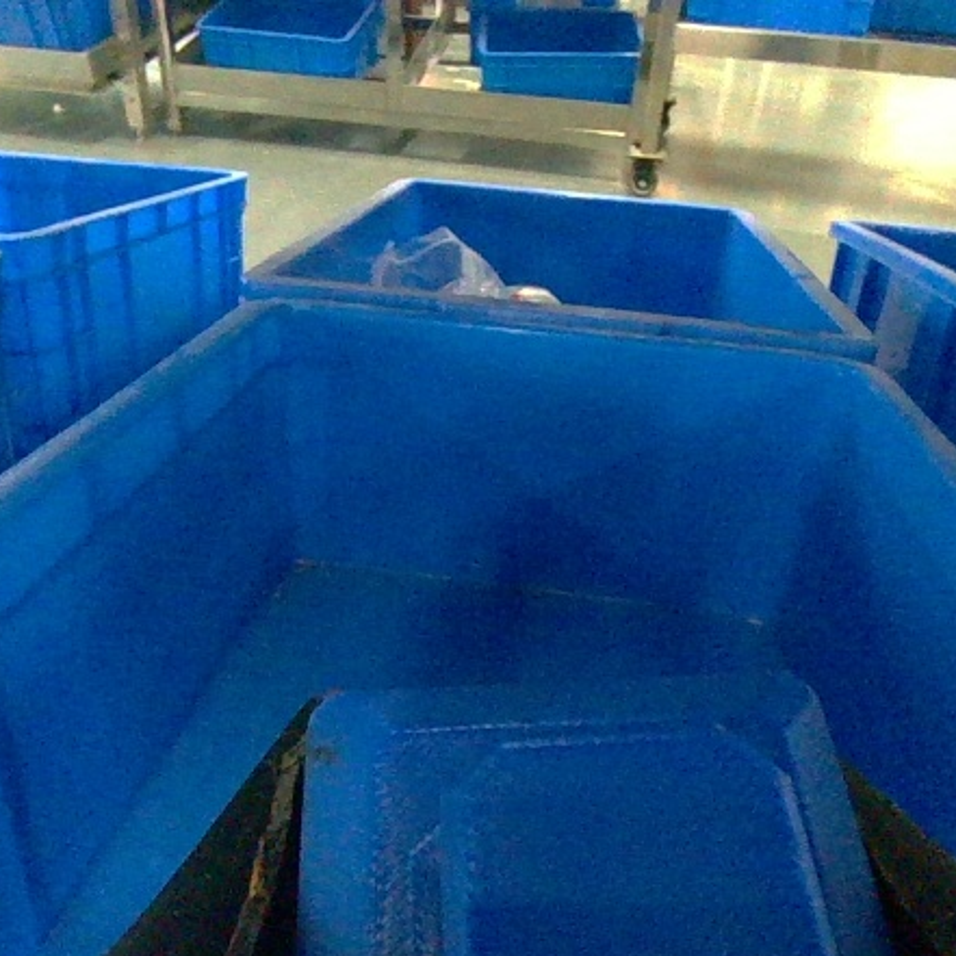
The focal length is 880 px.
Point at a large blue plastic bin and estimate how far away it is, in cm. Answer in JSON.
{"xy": [527, 855], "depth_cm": 6.7}
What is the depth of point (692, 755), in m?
0.071
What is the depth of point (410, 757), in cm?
7.1
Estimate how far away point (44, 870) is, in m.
0.285
